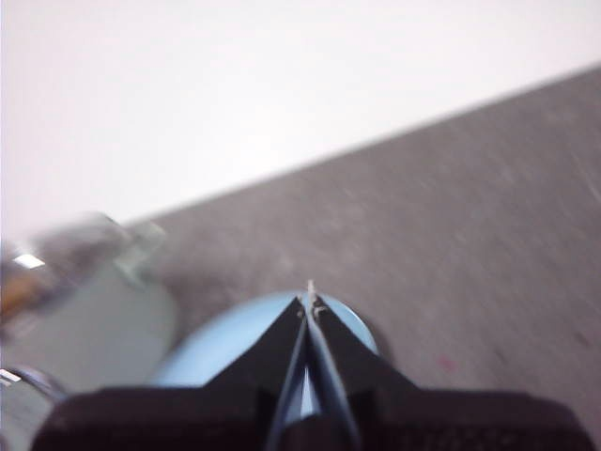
is the plate @ (226, 343) nearer to camera compared to the spot at (190, 38)
True or false? True.
What distance separates the plate @ (226, 343) from the spot at (279, 288) (inches)? Tell me briefly. The direct distance between the plate @ (226, 343) and the spot at (279, 288) works out to 3.8 in.
The spot at (279, 288) — depth (inches)? Tell me briefly. The camera is separated from the spot at (279, 288) by 18.9 in.
does the spot at (562, 20) sit closer to the lens than the spot at (318, 322) does
True or false? False.
Please report the distance between the lens and the spot at (202, 242). Answer in inches. Tell me briefly. The camera is separated from the spot at (202, 242) by 26.9 in.
So how far away from us is the spot at (89, 34) in this picture (inches)? Tell me briefly. The camera is separated from the spot at (89, 34) by 28.5 in.
Kindly provide the distance between the spot at (190, 38) and the spot at (202, 242). Answer in inches. Tell me briefly. The spot at (190, 38) and the spot at (202, 242) are 13.6 in apart.
